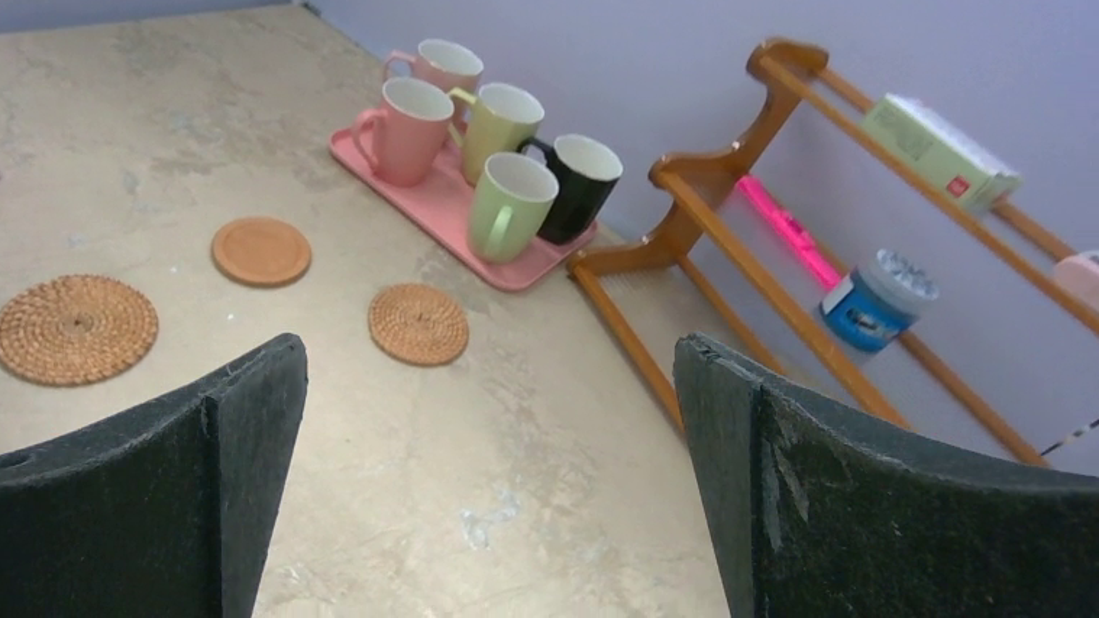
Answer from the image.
If this picture were rotated 90 degrees counterclockwise, which of the woven disc at x=73, y=329 or the cup at x=517, y=190 would be further left?

the cup

For the shortest reach from an image edge to the woven disc at x=73, y=329, should the arm enter from the left or right edge?

left

If this photo were flipped upside down, would the woven disc at x=73, y=329 appear above the cup at x=517, y=190?

yes

If this image had been mistakenly mirrored left-to-right, on which side of the woven disc at x=73, y=329 would the cup at x=517, y=190 appear, left or right?

left

